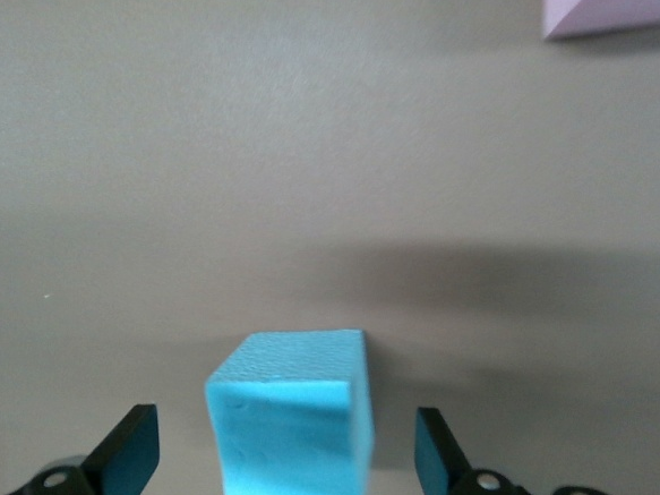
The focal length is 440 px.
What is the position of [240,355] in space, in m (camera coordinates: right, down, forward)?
(-0.043, 0.051, 0.207)

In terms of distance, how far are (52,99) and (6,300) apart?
4.90 inches

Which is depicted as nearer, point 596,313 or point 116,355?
point 596,313

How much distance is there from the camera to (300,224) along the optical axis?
224mm

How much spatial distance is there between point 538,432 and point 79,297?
261 mm

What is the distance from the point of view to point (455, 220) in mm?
211

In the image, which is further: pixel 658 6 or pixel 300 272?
pixel 300 272

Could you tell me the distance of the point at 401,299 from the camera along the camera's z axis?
0.221 m

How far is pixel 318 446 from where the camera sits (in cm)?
17.4

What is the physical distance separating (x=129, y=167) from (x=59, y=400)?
0.154 metres

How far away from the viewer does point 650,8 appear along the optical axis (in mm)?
167

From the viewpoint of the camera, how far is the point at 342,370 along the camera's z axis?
179 millimetres

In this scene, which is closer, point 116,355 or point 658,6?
point 658,6

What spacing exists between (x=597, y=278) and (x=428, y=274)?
77 mm

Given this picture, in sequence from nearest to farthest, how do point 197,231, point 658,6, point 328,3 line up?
1. point 658,6
2. point 328,3
3. point 197,231

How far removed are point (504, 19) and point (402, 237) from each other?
0.106 m

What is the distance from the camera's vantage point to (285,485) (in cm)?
17.9

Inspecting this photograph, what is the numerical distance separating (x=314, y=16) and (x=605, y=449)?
0.254m

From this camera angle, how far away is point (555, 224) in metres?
0.204

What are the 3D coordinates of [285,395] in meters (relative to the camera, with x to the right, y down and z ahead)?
(-0.018, 0.059, 0.173)

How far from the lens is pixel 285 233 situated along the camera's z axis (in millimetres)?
226

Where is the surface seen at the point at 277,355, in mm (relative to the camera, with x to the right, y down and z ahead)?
(-24, 50, 203)

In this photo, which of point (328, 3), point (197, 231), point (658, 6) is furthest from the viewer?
point (197, 231)
